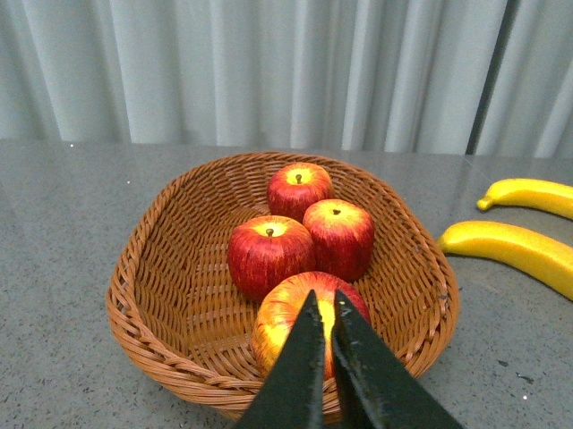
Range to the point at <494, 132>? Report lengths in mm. roughly 671mm
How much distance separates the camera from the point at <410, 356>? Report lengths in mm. roughly 187mm
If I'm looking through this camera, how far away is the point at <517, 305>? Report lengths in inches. roughly 12.8in
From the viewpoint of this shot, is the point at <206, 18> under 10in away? no
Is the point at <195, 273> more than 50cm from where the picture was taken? no
